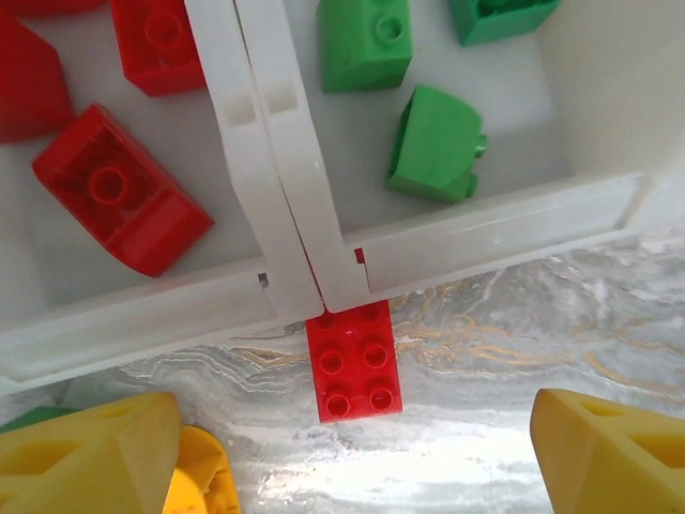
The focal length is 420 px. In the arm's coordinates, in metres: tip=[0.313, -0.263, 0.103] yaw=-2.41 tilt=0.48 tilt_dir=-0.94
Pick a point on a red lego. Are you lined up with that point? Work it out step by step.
Red lego: at (353, 364)
Where the gripper would land: (345, 359)
Offset right in the picture ~ 0.003 m
Offset up in the picture ~ -0.003 m
Picture right, in the arm's axes = (cos(yaw), sin(yaw)) = (cos(-2.41), sin(-2.41)) = (-0.744, -0.668)
Picture up, in the arm's axes = (-sin(yaw), cos(yaw)) = (0.668, -0.744)
Move = offset right * picture right + offset up * picture up = 0.003 * (-0.744, -0.668) + (-0.003) * (0.668, -0.744) = (-0.004, 0.000) m
New position = tip + move = (0.313, -0.263) + (-0.004, 0.000) = (0.309, -0.263) m
Distance to move = sqrt((-0.004)**2 + 0.000**2) = 0.004 m
Lined up (within 0.02 m)? 0.004 < 0.02, so yes
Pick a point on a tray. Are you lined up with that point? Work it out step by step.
Tray: at (503, 230)
Where the gripper would land: (345, 359)
Offset right in the picture ~ 0.049 m
Offset up in the picture ~ 0.044 m
Picture right, in the arm's axes = (cos(yaw), sin(yaw)) = (cos(-2.41), sin(-2.41)) = (-0.744, -0.668)
Picture up, in the arm's axes = (-sin(yaw), cos(yaw)) = (0.668, -0.744)
Move = offset right * picture right + offset up * picture up = 0.049 * (-0.744, -0.668) + 0.044 * (0.668, -0.744) = (-0.007, -0.065) m
New position = tip + move = (0.313, -0.263) + (-0.007, -0.065) = (0.306, -0.328) m
Distance to move = sqrt((-0.007)**2 + (-0.065)**2) = 0.065 m
Lined up (within 0.02 m)? 0.065 >= 0.02, so no
